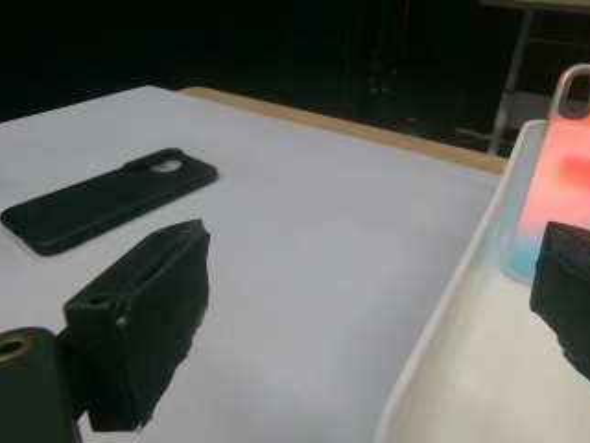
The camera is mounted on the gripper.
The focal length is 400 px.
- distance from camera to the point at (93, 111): 56.4 centimeters
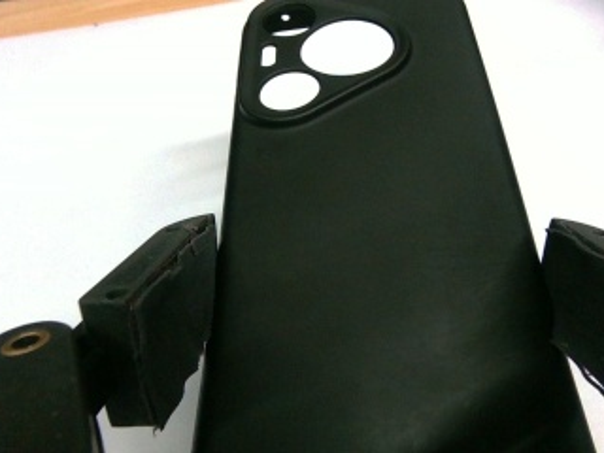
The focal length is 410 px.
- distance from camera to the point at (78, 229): 19.5 centimeters
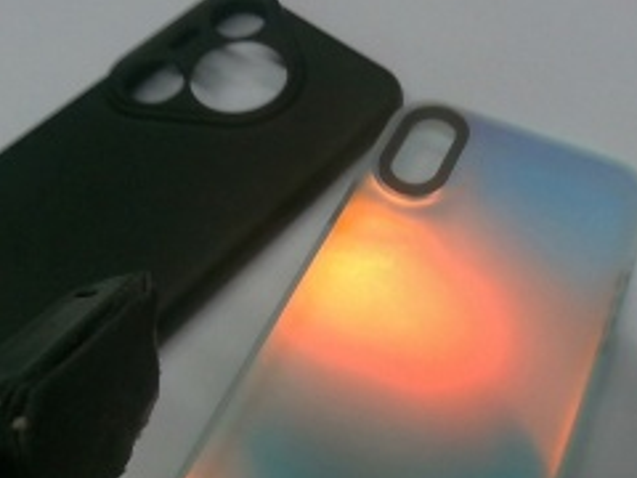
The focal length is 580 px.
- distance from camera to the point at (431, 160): 16.6 centimeters
